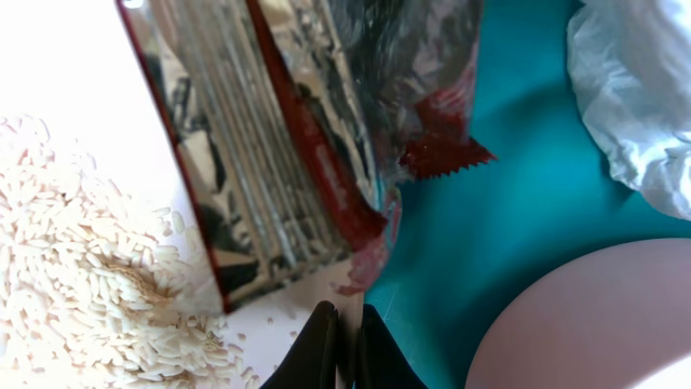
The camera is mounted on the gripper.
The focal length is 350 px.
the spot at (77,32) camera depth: 8.4 centimetres
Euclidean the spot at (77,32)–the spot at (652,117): 13.2 centimetres
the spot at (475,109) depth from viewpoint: 9.0 centimetres
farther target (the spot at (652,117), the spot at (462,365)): the spot at (462,365)
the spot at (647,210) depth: 9.4 centimetres
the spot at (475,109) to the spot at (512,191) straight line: 2.4 centimetres
